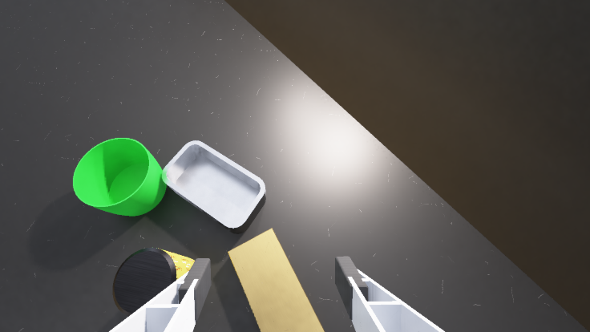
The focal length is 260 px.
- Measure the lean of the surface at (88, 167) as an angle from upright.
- 1°.
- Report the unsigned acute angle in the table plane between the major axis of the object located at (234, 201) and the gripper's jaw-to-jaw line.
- 34°.
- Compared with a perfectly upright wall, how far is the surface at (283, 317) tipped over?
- 90°.
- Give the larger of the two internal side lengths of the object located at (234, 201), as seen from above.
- 142 mm.
